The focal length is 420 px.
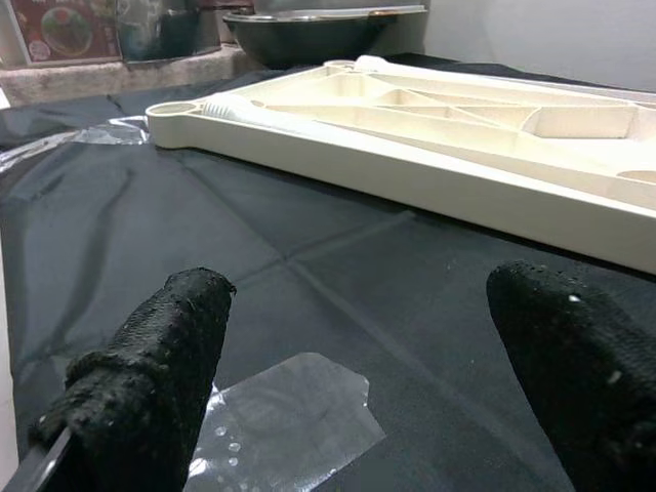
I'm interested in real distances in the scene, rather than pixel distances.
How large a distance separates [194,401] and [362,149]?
0.28m

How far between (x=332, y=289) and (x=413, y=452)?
102 mm

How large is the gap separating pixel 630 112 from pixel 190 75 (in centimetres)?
91.5

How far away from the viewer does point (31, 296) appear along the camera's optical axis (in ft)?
0.75

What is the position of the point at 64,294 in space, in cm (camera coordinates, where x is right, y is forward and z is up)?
(-14.9, 23.0, -2.9)

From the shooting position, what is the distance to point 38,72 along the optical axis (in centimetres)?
85.0

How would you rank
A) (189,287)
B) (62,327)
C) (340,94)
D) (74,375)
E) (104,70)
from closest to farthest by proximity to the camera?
(74,375) < (189,287) < (62,327) < (340,94) < (104,70)

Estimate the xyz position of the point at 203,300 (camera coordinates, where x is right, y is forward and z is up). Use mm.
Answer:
(-26, 83, -12)

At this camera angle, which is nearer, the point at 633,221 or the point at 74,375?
the point at 74,375

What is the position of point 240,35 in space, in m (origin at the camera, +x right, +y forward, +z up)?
(-0.193, 0.866, 0.432)

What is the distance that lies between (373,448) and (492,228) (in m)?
0.19

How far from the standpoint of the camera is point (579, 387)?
0.07 meters

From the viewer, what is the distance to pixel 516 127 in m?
0.43

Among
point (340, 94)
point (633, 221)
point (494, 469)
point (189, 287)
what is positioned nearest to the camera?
point (189, 287)

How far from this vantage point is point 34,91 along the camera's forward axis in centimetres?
85.5

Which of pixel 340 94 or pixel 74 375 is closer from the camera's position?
pixel 74 375

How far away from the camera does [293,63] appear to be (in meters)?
0.86

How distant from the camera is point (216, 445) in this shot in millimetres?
155

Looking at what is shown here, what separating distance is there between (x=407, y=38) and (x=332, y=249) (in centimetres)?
85.8

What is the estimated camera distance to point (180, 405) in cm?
6.7

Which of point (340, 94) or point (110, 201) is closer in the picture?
point (110, 201)

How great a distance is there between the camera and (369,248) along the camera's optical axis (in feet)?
0.90

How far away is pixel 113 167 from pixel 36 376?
0.846ft
